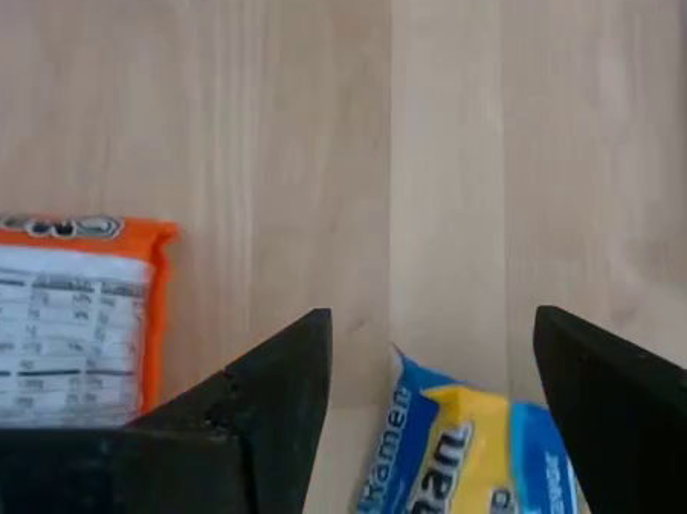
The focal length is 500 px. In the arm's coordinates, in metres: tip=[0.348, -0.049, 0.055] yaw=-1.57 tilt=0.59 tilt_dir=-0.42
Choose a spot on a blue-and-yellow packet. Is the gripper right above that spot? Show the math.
Blue-and-yellow packet: pixel (466, 452)
Spot straight below the gripper: (368, 325)
Gap right in the image ≈ 0.022 m
Gap up in the image ≈ -0.036 m
Image right, in the arm's axes = (cos(yaw), sin(yaw)) = (cos(-1.57), sin(-1.57)) = (0.001, -1.000)
Image up, in the arm's axes = (-sin(yaw), cos(yaw)) = (1.000, 0.001)
Move = gap right × image right + gap up × image up = 0.022 × (0.001, -1.000) + (-0.036) × (1.000, 0.001) = (-0.036, -0.022) m
New position = tip + move = (0.348, -0.049) + (-0.036, -0.022) = (0.312, -0.071) m
Distance to move = √((-0.036)² + (-0.022)²) = 0.042 m
Lined up (within 0.02 m)? 0.042 ≥ 0.02, so no
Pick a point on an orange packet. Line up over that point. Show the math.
Orange packet: pixel (25, 319)
Spot straight below the gripper: (368, 325)
Gap right in the image ≈ -0.092 m
Gap up in the image ≈ 0.001 m
Image right, in the arm's axes = (cos(yaw), sin(yaw)) = (cos(-1.57), sin(-1.57)) = (0.001, -1.000)
Image up, in the arm's axes = (-sin(yaw), cos(yaw)) = (1.000, 0.001)
Move = gap right × image right + gap up × image up = -0.092 × (0.001, -1.000) + 0.001 × (1.000, 0.001) = (0.001, 0.092) m
New position = tip + move = (0.348, -0.049) + (0.001, 0.092) = (0.349, 0.043) m
Distance to move = √(0.001² + 0.092²) = 0.092 m
Already lined up (within 0.02 m)? 0.092 ≥ 0.02, so no
